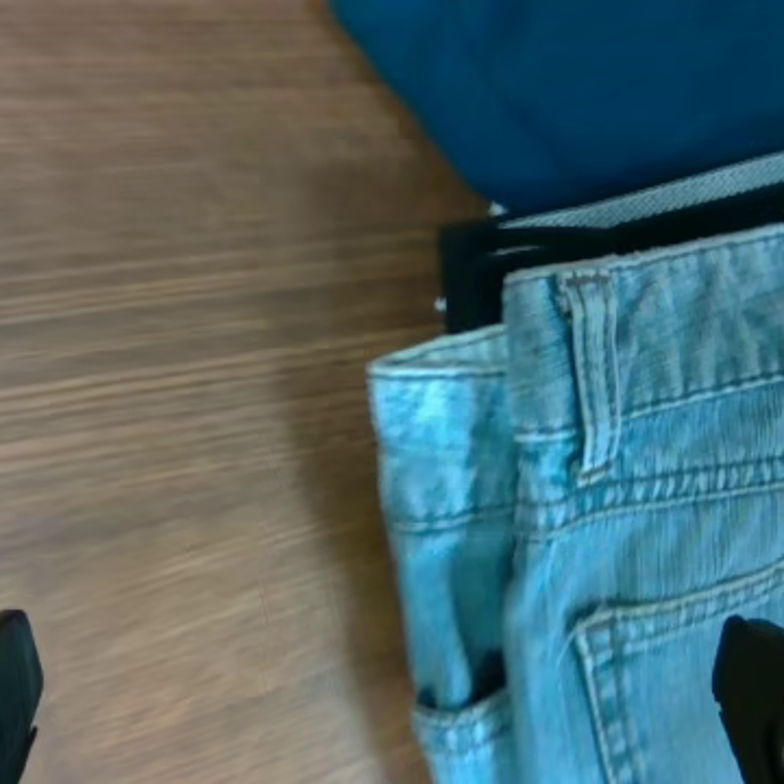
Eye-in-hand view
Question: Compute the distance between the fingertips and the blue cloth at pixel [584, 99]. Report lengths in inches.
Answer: Distance from the claw tips to the blue cloth at pixel [584, 99] is estimated at 6.5 in.

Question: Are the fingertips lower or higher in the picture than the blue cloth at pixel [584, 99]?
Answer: In the picture, the fingertips appear lower than the blue cloth at pixel [584, 99].

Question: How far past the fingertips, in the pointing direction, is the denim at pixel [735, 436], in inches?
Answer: The forward distance from the fingertips along the gripper's axis to the denim at pixel [735, 436] is 3.6 in.

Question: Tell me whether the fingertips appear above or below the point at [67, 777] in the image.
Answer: The fingertips appear above the point at [67, 777] in the image.

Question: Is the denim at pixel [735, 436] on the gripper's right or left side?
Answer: In this image, the denim at pixel [735, 436] sits on the gripper's right.

